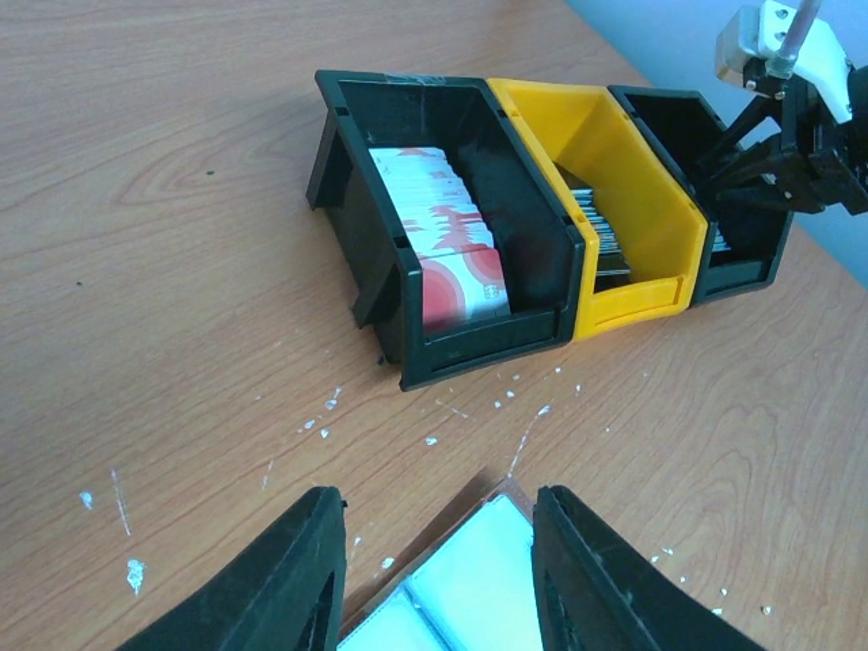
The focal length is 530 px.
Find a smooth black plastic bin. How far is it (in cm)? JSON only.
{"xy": [453, 114], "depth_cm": 36.1}
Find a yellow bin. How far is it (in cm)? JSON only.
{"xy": [577, 128], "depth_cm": 42.8}
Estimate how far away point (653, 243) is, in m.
0.396
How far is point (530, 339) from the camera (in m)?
0.311
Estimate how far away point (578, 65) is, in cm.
58.9
